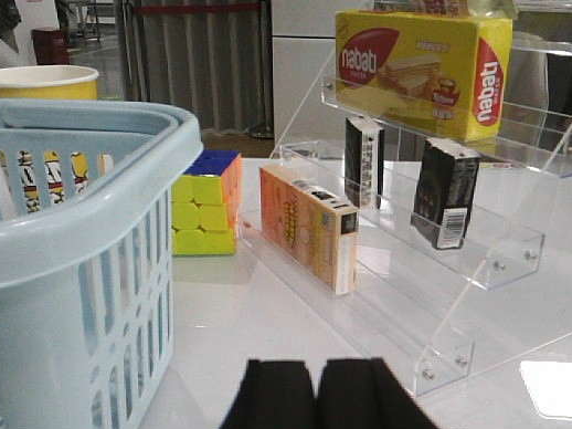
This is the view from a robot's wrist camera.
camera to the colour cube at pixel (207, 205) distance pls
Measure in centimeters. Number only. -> 55.1
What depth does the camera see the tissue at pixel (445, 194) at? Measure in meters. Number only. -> 0.405
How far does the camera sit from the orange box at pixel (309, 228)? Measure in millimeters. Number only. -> 511
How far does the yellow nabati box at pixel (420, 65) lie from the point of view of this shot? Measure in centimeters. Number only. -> 46.3
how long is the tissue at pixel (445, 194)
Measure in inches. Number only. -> 3.2
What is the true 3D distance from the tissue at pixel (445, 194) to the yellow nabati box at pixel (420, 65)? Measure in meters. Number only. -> 0.129
